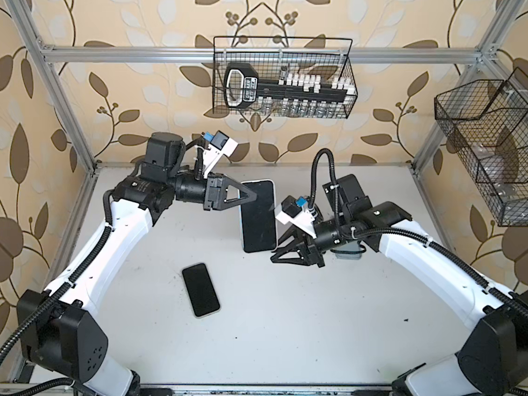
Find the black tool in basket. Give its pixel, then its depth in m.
(243, 86), 0.848 m
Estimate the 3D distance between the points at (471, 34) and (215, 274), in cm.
93.2
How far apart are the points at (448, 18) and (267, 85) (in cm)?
49.7
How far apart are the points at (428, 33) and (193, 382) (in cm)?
105.9
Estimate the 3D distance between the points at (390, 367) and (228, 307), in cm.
40.6
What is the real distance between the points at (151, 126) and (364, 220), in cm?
79.1
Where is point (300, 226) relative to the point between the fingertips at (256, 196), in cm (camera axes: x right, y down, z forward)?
8.4, 5.7, -0.9
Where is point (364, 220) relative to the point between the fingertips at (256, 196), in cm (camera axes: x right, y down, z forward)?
17.8, 4.0, -8.7
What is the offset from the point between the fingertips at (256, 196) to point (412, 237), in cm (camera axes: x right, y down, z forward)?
23.1, 6.5, -13.9
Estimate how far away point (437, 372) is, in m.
0.564
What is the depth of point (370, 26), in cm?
88.7
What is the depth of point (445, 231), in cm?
110.5
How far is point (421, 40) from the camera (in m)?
0.919
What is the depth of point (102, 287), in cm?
47.3
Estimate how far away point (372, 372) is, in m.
0.807
